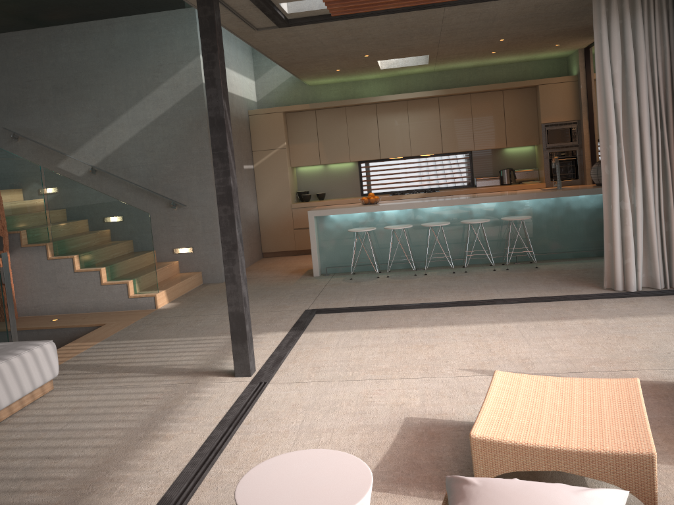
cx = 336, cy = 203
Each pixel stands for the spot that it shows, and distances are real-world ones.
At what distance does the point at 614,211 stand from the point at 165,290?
5.02 metres

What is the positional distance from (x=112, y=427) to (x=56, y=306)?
156 inches

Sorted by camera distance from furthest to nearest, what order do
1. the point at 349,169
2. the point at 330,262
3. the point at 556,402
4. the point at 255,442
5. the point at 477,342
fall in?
the point at 349,169, the point at 330,262, the point at 477,342, the point at 255,442, the point at 556,402

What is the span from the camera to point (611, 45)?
555cm

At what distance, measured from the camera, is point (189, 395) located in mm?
3934

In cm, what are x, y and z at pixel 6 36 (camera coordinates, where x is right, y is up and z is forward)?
(-472, 239, 829)

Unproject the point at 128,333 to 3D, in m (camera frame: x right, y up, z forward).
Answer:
(-2.06, -1.28, 5.74)

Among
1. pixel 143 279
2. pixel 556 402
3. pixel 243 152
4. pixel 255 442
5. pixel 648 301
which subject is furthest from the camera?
pixel 243 152

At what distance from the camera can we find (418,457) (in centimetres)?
288

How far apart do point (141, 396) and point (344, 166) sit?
6894 mm

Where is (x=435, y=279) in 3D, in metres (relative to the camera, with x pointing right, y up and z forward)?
(1.18, -0.92, 7.00)

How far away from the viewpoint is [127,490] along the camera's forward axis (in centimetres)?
277

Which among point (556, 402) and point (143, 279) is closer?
point (556, 402)

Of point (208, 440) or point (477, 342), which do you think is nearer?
point (208, 440)

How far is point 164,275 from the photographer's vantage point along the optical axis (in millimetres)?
7698

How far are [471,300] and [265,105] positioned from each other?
19.9 ft

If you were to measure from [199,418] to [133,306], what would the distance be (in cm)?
361

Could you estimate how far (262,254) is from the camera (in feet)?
33.3

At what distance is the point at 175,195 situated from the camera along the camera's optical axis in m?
8.11

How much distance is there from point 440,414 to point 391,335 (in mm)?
1624

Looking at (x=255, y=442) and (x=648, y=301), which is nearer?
(x=255, y=442)

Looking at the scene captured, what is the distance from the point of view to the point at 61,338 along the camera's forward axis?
6.35m

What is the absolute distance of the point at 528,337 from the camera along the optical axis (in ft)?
15.0
